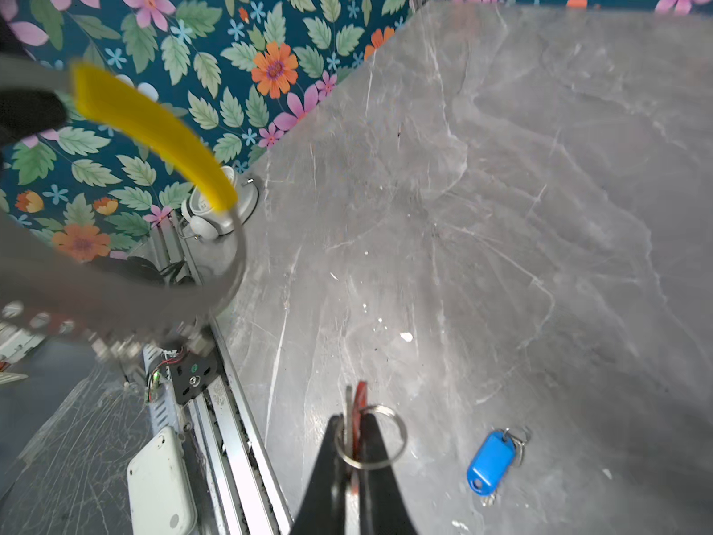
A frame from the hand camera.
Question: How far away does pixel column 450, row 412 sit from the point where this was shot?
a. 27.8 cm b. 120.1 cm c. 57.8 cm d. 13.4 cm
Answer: a

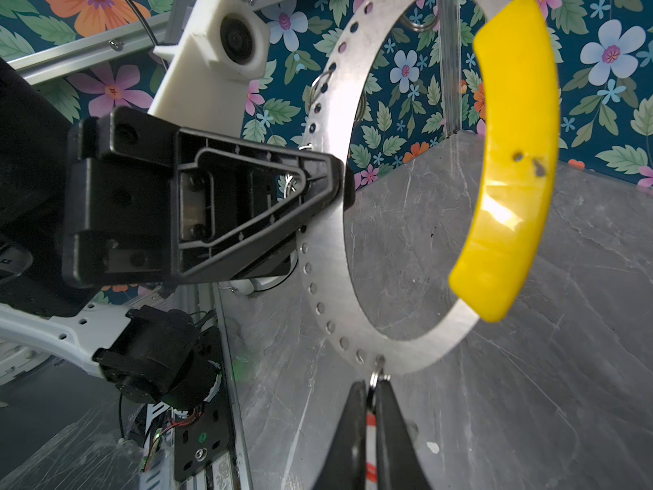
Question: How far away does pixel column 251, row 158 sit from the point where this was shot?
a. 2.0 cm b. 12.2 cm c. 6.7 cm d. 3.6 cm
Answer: b

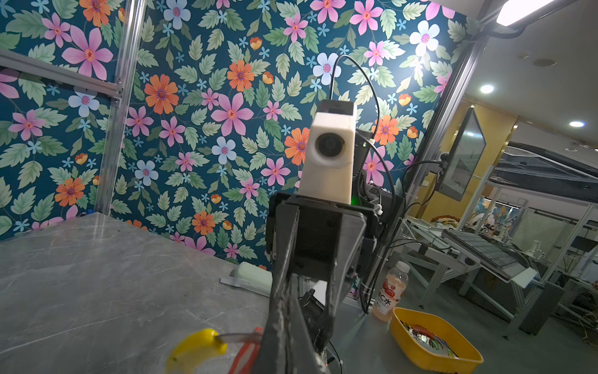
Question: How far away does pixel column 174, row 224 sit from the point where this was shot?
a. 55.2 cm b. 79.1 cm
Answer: b

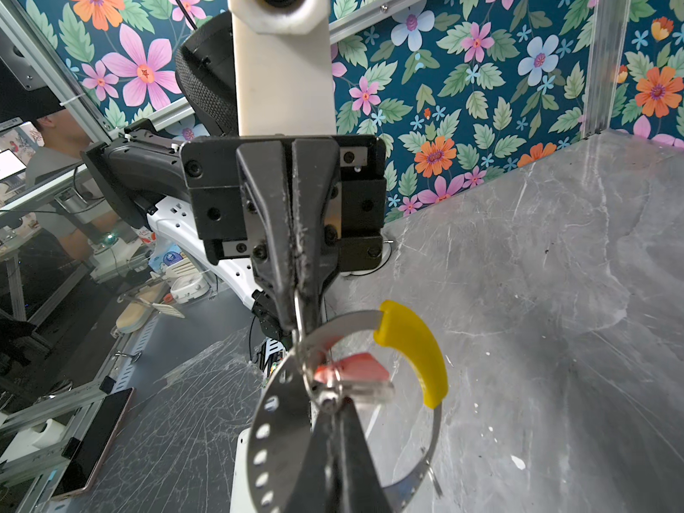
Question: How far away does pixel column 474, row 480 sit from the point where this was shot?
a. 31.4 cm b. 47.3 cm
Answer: a

